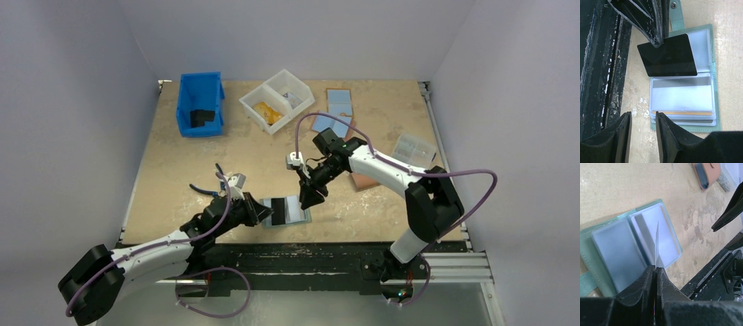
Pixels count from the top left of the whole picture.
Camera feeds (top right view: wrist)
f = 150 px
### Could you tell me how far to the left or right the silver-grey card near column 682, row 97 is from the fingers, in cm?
right: 5.7 cm

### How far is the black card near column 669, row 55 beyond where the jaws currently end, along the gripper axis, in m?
0.083 m

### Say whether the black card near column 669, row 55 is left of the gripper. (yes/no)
no

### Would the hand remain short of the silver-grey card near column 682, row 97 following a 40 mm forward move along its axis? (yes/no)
yes

